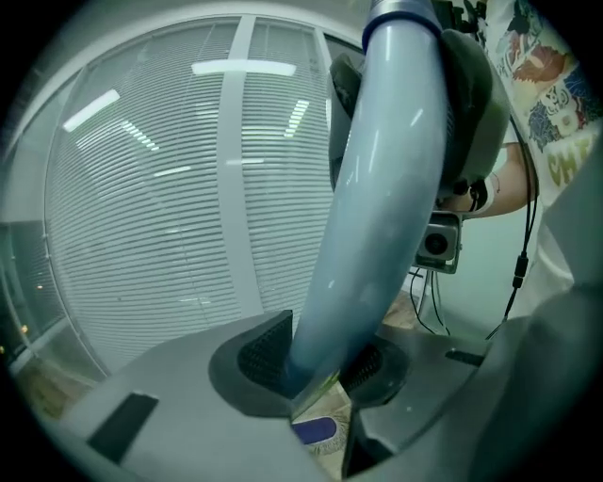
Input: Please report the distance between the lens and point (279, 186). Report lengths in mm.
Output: 488 mm
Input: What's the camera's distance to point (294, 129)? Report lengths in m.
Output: 0.472 m
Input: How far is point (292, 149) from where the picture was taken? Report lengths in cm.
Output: 48.2 cm
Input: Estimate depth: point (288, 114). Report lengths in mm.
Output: 453 mm
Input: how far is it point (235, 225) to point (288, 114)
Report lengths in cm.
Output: 48.3 cm
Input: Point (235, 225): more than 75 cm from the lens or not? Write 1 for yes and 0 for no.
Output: 0
